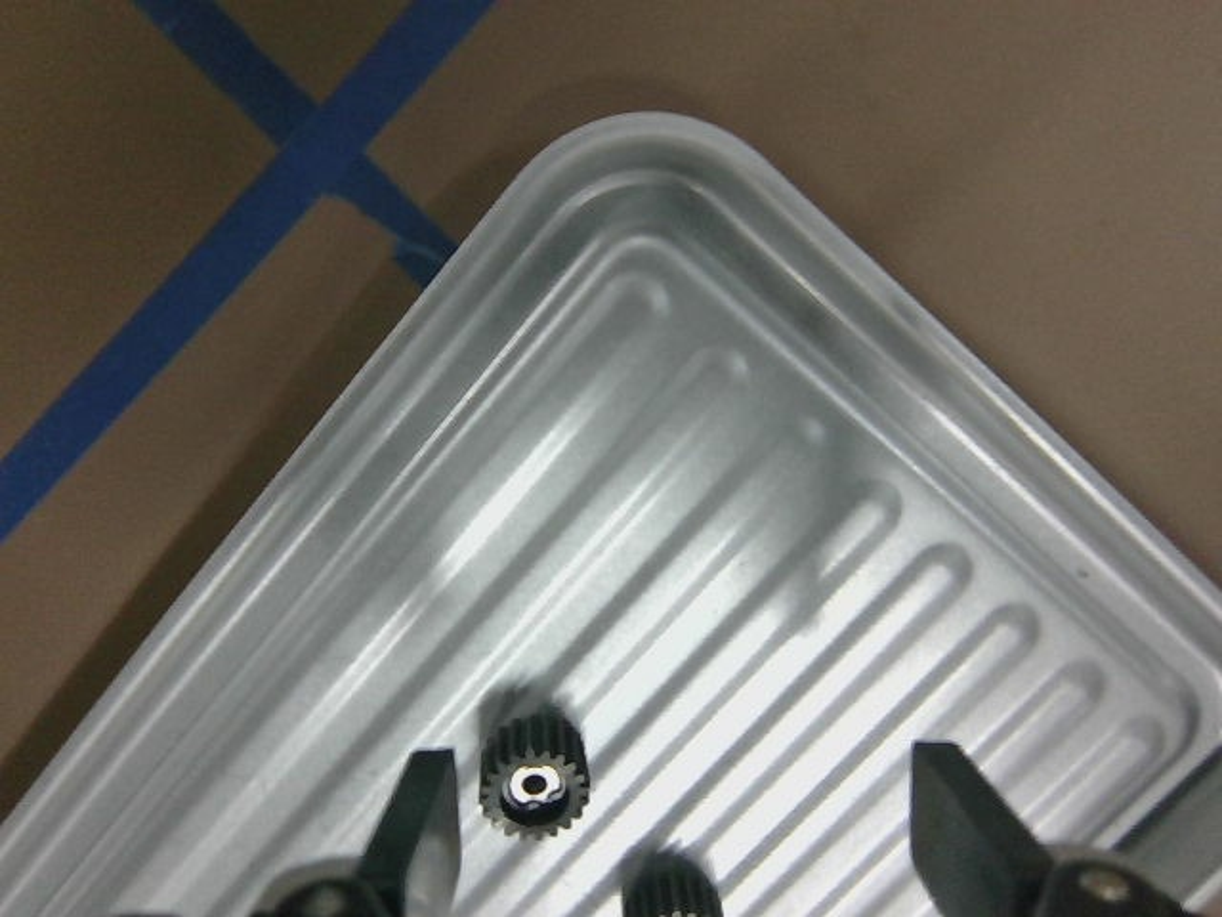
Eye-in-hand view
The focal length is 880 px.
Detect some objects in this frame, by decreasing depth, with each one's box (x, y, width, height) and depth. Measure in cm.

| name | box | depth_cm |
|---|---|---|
| black gear | [479, 707, 111, 132] | 17.7 |
| silver metal tray | [0, 115, 1222, 802] | 16.8 |
| blue tape | [0, 0, 491, 541] | 15.4 |
| blue tape | [134, 0, 320, 287] | 15.0 |

